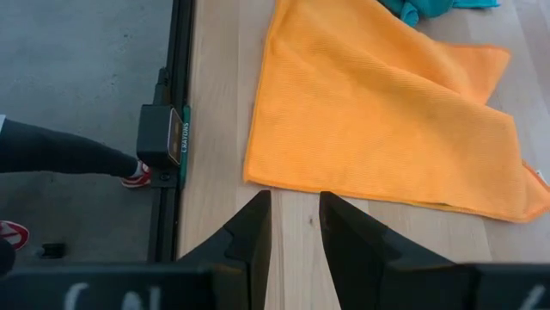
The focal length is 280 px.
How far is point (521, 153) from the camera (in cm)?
35.7
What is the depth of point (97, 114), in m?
1.092
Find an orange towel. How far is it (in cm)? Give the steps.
Location: (376, 127)
Edges: (260, 84), (512, 120)
Size in pixels = sqrt((512 - 260)^2 + (120 - 84)^2) = 255 px
Physical size ≈ 30.5 cm
Distance = focal length * physical size / size in pixels = 280 * 30.5 / 255 = 33.5 cm
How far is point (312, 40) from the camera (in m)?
0.334
